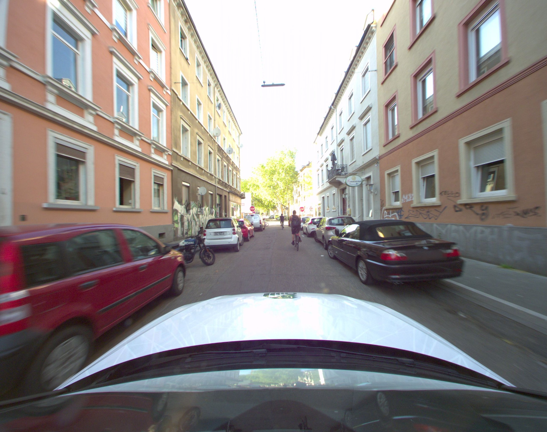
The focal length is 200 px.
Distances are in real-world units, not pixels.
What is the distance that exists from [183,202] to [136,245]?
11.5 m

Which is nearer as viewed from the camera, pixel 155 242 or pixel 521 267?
pixel 155 242

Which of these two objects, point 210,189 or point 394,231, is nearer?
point 394,231

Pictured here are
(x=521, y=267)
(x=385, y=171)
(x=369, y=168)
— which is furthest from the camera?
(x=369, y=168)

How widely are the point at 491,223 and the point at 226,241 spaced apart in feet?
28.5

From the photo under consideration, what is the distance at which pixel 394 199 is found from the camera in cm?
1066

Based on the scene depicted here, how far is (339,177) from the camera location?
17.0 metres

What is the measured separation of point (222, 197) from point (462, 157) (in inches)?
780

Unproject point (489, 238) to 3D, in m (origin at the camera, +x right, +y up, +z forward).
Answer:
(5.64, -0.63, 5.43)

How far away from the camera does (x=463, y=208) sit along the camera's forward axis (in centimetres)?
636

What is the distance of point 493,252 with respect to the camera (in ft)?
17.6

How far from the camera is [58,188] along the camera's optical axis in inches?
227

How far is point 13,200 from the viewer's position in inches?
186

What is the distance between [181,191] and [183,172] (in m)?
1.33

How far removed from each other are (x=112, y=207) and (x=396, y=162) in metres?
12.2

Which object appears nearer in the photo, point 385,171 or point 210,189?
point 385,171

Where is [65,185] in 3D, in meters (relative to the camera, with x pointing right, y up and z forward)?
(-6.60, 0.91, 6.39)

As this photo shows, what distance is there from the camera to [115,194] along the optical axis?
773 centimetres

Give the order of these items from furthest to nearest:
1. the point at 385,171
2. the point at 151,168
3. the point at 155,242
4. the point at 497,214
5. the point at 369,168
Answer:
1. the point at 369,168
2. the point at 385,171
3. the point at 151,168
4. the point at 497,214
5. the point at 155,242

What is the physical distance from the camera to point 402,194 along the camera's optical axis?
9470 millimetres

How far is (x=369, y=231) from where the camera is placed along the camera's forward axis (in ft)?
15.4

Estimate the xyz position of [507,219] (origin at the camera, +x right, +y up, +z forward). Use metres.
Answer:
(5.77, -0.10, 5.13)

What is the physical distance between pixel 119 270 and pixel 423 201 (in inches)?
394
